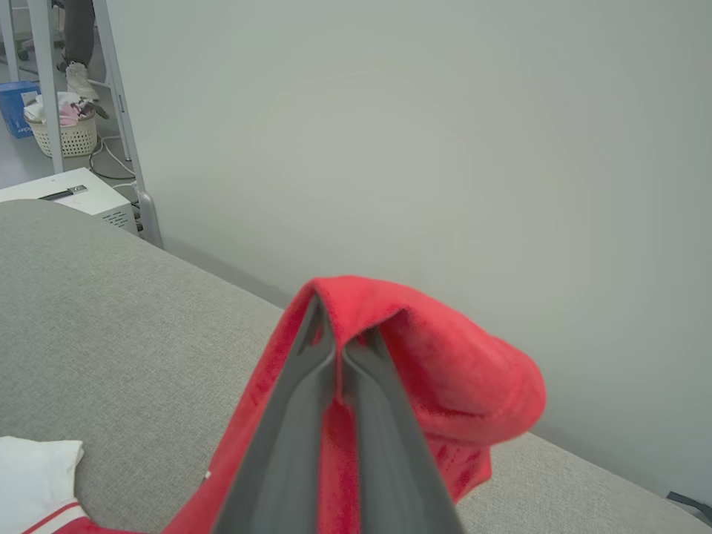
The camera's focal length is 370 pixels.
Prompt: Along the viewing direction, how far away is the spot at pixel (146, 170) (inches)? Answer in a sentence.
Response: Measured from the camera, the spot at pixel (146, 170) is 29.7 inches away.

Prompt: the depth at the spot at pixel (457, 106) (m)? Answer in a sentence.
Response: From the lens, the spot at pixel (457, 106) is about 0.405 meters away.

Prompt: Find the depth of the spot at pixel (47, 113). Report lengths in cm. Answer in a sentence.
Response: The spot at pixel (47, 113) sits 100.9 centimeters from the camera.

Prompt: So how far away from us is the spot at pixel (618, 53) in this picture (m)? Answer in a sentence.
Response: The camera is separated from the spot at pixel (618, 53) by 0.323 meters.

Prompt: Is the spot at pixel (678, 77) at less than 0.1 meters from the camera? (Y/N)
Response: N

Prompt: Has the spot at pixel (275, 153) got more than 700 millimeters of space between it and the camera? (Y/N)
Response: N

